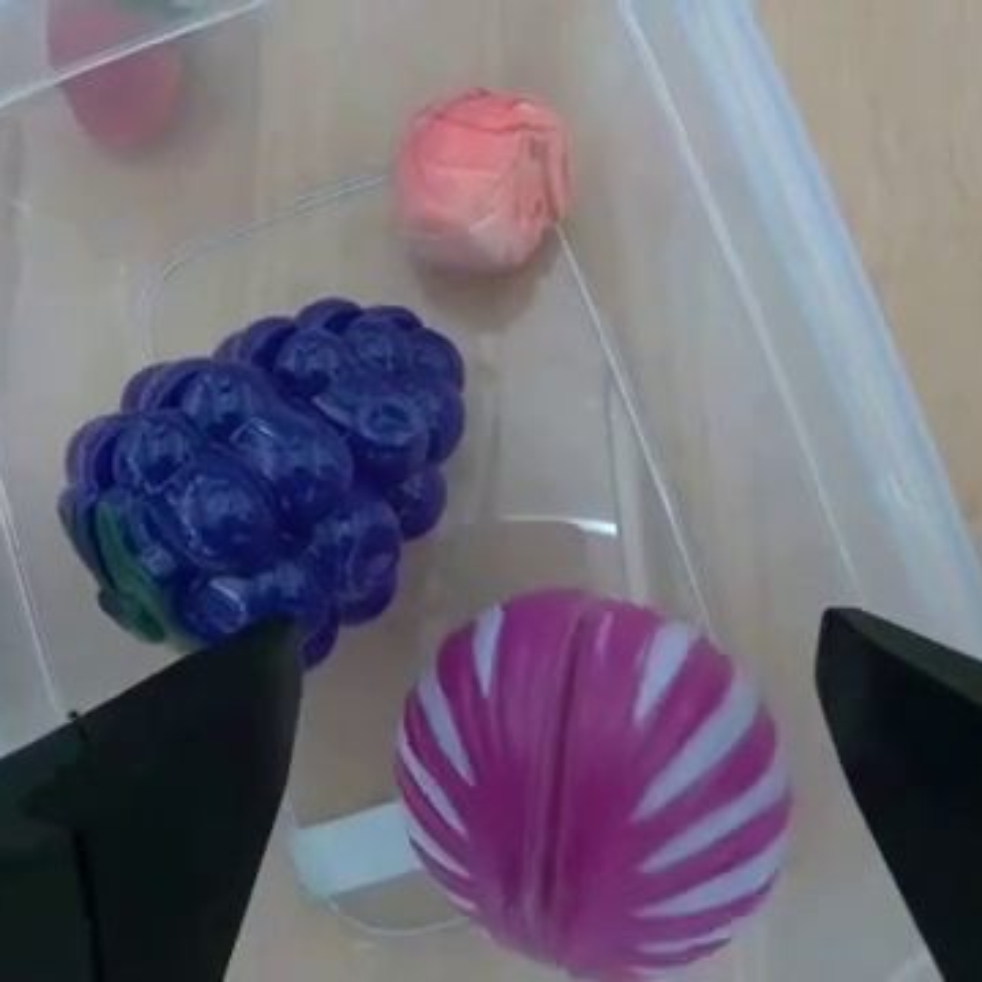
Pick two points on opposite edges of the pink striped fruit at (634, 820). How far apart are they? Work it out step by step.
Real size ≈ 5.1 cm
Opposite edges: (442, 646), (741, 917)
Size in pixels = √((741 - 442)² + (917 - 646)²) = 404 px
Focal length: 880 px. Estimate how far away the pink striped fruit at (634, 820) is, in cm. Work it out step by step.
Depth = focal length × real size / size in pixels = 880 × 5.1 / 404 = 11.1 cm
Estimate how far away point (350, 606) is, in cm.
12.1
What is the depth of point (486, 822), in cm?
11.2
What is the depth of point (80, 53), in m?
0.169
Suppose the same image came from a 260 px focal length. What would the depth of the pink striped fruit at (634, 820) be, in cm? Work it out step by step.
Depth = focal length × real size / size in pixels = 260 × 5.1 / 404 = 3.3 cm
